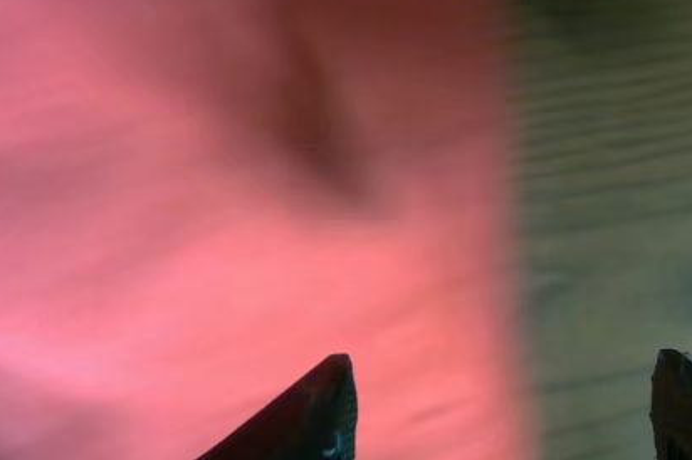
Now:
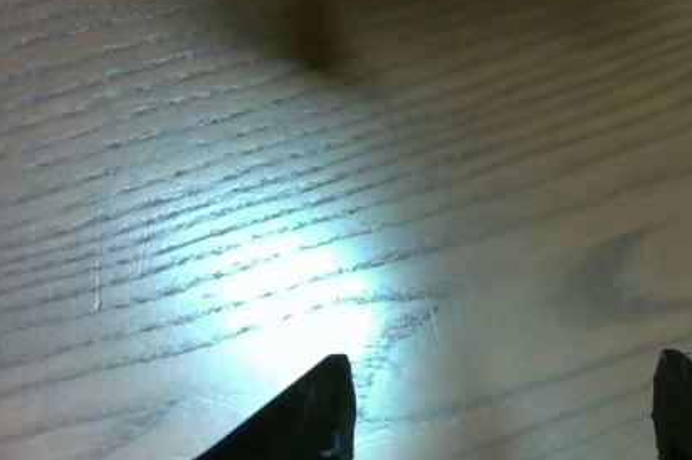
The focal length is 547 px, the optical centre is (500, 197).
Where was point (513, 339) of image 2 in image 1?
[622, 328]
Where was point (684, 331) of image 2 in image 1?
out of view
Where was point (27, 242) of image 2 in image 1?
[245, 165]
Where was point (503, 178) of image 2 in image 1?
[649, 173]
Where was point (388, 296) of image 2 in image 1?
[530, 268]
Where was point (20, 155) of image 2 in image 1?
[265, 83]
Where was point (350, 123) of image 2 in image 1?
[540, 101]
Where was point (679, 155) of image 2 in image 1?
out of view
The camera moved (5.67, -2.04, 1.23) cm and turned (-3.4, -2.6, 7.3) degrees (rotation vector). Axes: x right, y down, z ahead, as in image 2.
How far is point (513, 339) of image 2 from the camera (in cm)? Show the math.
In image 1: (622, 328)
Lens distortion: small
Without the rotation = (622, 328) rotated by (3.4, 2.6, -7.3) degrees = (660, 277)
Parallax in x = 660 - 513 = 147 px
Pixels from centre = 660 - 500 = 160 px
Depth = (focal length × move right - pixels from centre × move ahead) / parallax = (547 × 5.67 - 160 × 1.23) / 147 = (3101.49 - 196.8) / 147 = 2904.69 / 147 = 19.8 cm
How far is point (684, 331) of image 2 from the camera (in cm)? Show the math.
In image 1: out of view, so can't triangulate
Depth ≈ 22.1 cm
